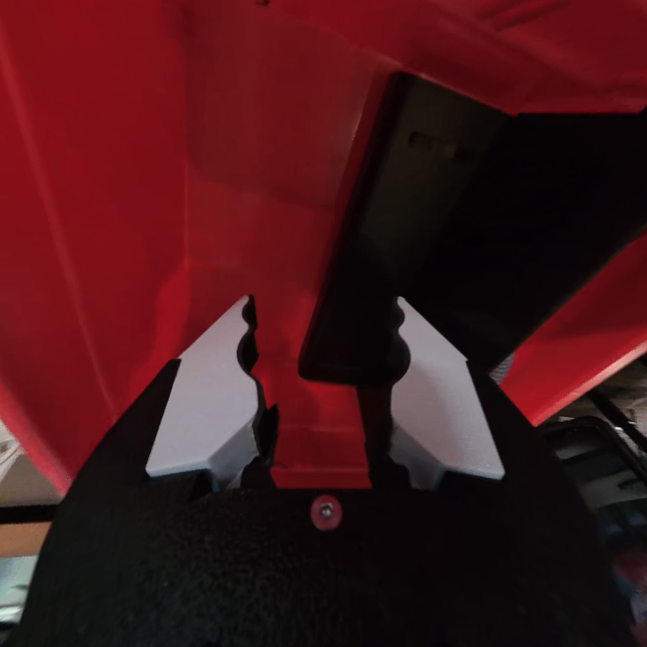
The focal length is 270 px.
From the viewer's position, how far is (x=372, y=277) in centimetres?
14.7

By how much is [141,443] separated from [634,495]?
4.961 ft

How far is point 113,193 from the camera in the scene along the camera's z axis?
0.081 meters

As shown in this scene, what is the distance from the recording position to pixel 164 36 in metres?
0.087

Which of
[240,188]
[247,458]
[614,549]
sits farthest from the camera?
[614,549]

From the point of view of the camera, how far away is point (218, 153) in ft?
0.395

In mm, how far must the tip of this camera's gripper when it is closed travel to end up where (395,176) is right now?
68

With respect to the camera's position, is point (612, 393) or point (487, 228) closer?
point (487, 228)

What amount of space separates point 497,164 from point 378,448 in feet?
0.539

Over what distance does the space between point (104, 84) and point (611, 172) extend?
0.459 ft

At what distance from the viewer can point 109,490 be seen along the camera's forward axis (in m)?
0.056

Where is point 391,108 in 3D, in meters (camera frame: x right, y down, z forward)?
(0.027, -0.086, 0.108)

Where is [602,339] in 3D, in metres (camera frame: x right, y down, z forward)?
(0.184, 0.011, 0.179)

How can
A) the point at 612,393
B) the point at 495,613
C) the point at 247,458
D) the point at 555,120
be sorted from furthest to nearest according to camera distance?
the point at 612,393
the point at 555,120
the point at 247,458
the point at 495,613

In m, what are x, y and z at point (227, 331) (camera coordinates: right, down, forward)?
(-0.037, 0.003, 0.104)

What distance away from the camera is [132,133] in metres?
0.083

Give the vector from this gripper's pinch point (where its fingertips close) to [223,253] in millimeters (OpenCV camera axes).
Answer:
(-56, -24, -2)

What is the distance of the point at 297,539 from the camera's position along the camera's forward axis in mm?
46

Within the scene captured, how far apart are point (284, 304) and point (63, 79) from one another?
0.421 ft

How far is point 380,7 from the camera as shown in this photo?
0.075m

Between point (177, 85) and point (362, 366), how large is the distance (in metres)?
0.170

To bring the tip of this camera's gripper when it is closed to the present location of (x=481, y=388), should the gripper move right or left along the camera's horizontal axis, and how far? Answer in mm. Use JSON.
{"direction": "right", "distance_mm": 47}

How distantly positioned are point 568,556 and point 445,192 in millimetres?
126

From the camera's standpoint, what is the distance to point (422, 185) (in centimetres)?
12.0

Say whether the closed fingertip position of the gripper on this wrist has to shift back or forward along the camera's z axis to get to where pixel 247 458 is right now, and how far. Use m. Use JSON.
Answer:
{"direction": "back", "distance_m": 0.081}

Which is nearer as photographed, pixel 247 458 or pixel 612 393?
pixel 247 458
